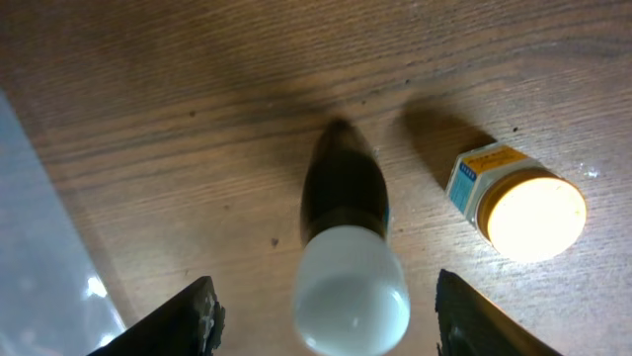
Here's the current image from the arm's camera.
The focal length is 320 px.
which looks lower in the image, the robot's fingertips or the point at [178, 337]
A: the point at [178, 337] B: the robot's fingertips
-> A
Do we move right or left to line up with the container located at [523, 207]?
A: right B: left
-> A
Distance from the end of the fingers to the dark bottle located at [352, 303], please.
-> 2.1 cm
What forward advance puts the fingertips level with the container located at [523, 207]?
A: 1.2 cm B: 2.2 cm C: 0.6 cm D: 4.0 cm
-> D
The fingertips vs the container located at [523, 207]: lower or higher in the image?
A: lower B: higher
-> A
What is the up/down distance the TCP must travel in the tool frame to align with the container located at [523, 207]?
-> up: 0.7 cm
